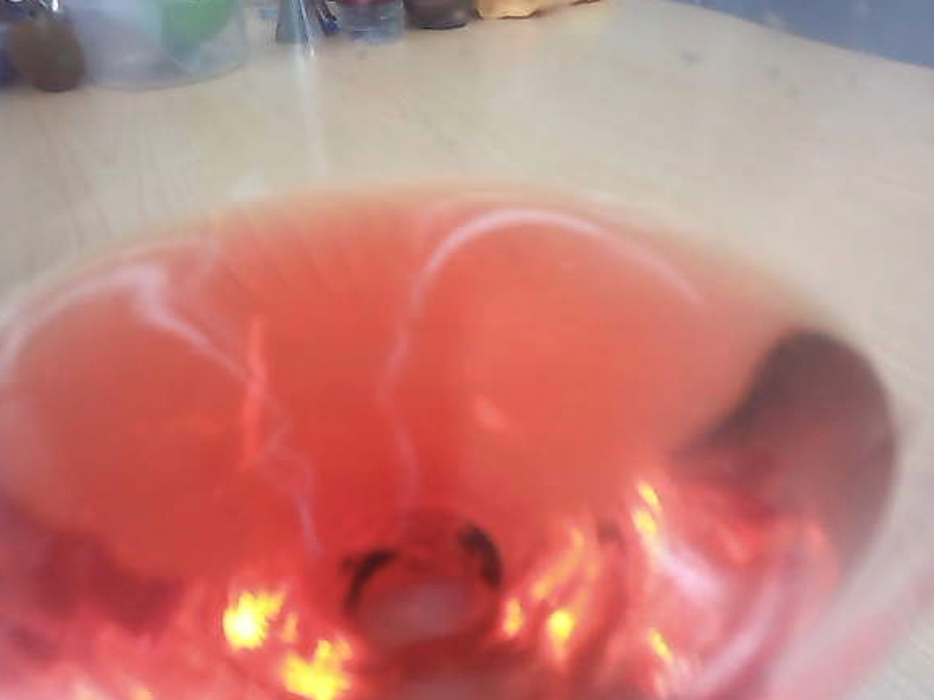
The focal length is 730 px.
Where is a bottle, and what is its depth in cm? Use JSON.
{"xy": [373, 21], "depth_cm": 73.0}
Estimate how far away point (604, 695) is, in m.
0.188
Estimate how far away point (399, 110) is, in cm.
58.0
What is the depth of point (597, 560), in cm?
22.1
